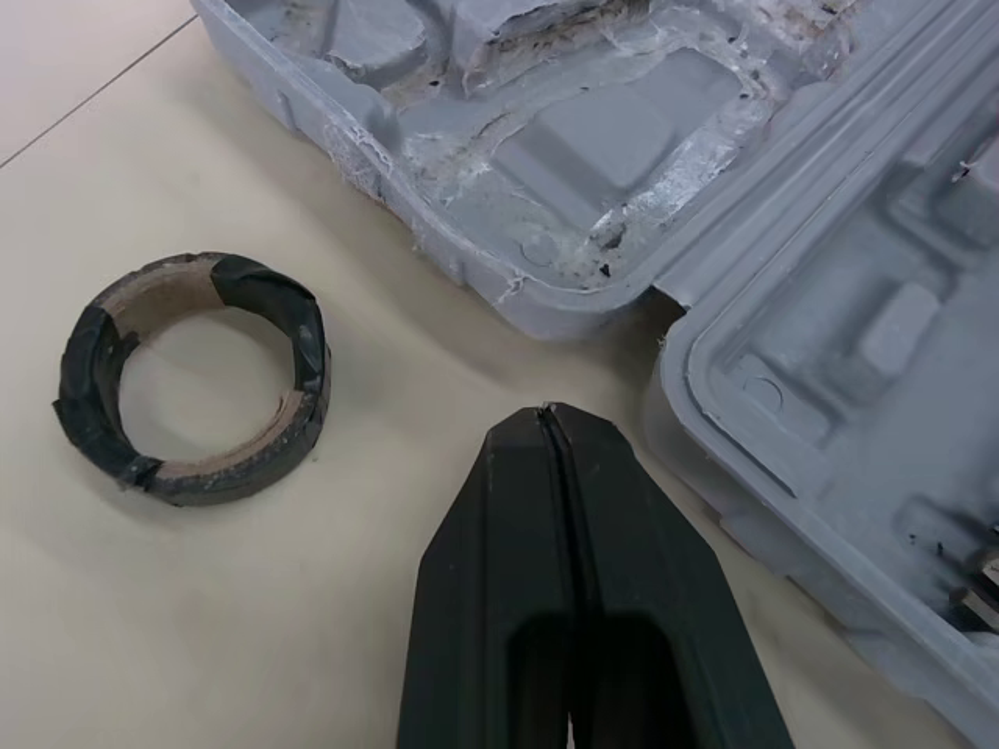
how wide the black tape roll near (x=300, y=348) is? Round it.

2 inches

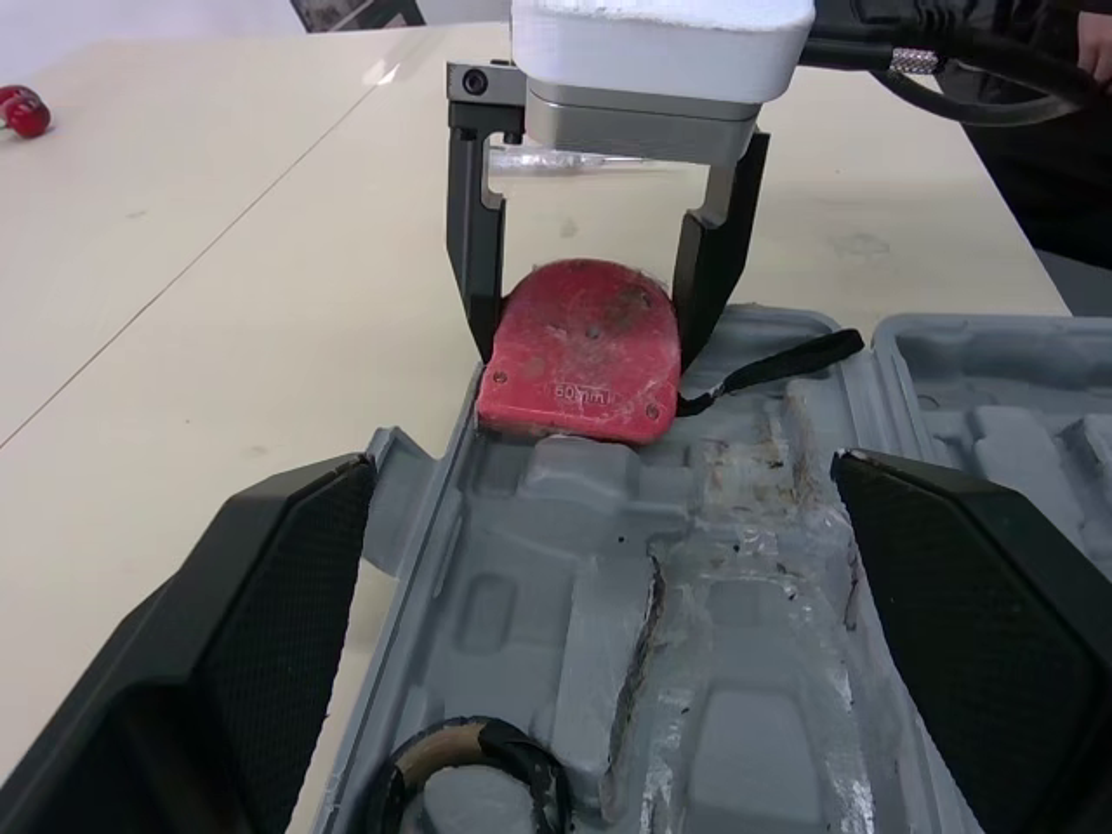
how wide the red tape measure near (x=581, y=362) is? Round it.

2 inches

